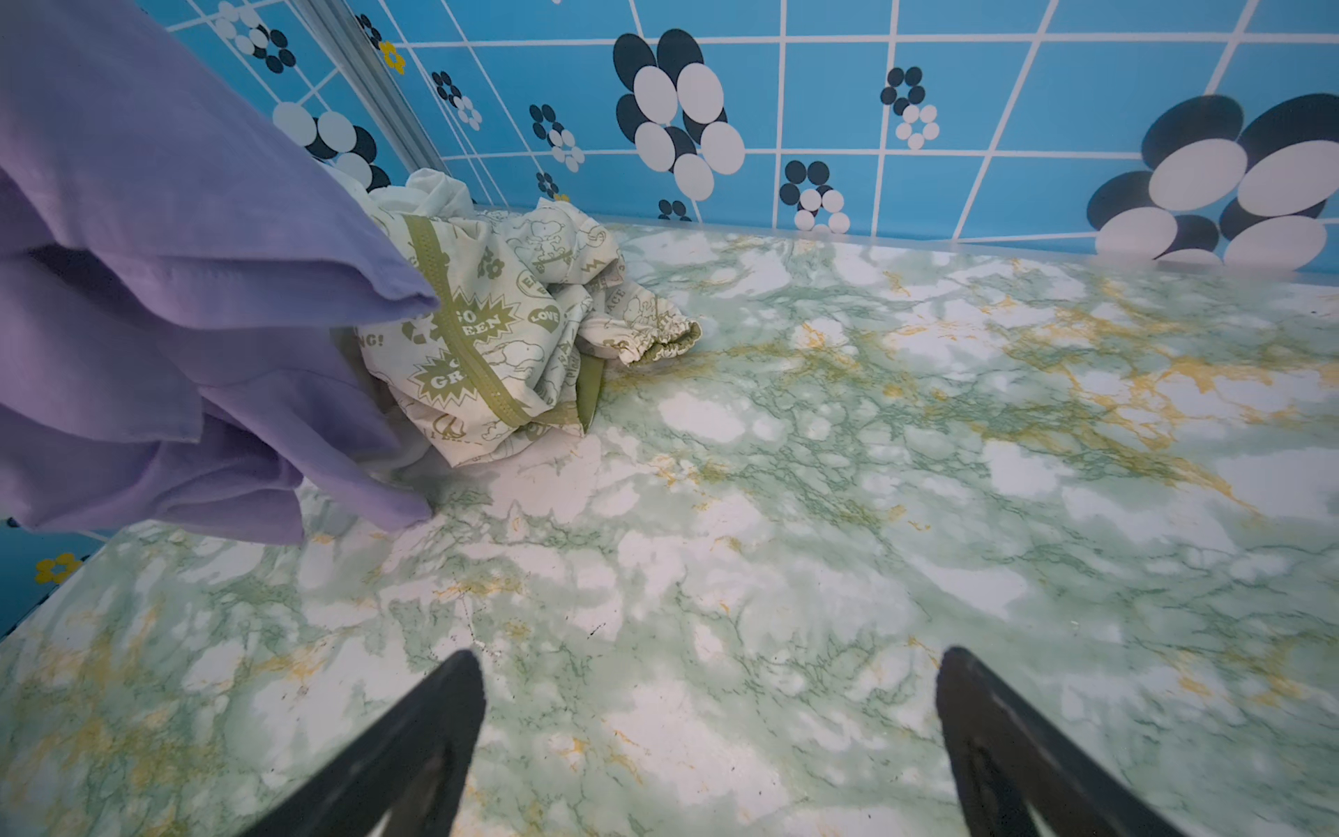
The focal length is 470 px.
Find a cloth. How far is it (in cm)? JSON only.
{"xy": [490, 370], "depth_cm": 36.5}
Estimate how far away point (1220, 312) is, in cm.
36.4
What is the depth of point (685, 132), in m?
0.545
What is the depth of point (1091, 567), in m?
0.283
